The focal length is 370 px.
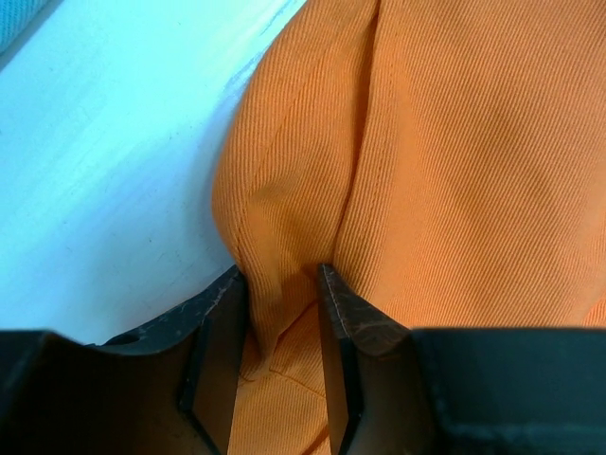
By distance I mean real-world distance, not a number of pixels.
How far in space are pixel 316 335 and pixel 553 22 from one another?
148mm

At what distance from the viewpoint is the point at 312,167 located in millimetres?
136

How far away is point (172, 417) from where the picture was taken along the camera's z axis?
0.067 metres

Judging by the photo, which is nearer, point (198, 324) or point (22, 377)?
point (22, 377)

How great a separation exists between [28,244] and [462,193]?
6.64 inches

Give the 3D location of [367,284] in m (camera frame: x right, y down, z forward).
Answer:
(0.028, 0.021, 0.143)

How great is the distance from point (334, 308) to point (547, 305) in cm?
11.4

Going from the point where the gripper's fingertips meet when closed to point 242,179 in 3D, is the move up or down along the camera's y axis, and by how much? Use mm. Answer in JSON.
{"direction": "up", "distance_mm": 34}

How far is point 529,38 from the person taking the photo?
136 mm

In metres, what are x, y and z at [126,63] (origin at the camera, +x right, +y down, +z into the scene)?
(-0.058, -0.057, 0.125)

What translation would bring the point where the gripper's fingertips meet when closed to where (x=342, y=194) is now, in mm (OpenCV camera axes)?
(23, -30, -10)

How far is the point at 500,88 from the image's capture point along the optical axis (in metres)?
0.139

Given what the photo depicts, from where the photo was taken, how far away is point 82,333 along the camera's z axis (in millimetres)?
148

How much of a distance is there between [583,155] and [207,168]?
14.7cm

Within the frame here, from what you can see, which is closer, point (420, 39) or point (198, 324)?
point (198, 324)

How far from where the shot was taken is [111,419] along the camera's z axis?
5.1 cm

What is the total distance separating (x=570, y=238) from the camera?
0.151 metres

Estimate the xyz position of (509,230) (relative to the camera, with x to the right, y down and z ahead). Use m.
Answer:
(0.088, 0.000, 0.151)

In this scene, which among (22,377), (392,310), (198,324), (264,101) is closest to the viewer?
(22,377)

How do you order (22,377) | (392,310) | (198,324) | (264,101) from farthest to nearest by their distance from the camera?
(392,310)
(264,101)
(198,324)
(22,377)

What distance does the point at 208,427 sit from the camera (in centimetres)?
8.9

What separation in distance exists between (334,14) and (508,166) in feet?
0.289

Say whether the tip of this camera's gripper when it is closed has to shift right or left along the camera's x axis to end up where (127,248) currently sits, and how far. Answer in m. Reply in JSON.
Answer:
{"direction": "left", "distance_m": 0.059}

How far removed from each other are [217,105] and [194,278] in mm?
67

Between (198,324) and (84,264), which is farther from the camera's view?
(84,264)

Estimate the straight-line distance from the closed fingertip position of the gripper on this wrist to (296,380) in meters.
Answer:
0.046

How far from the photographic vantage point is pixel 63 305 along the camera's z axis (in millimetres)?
144
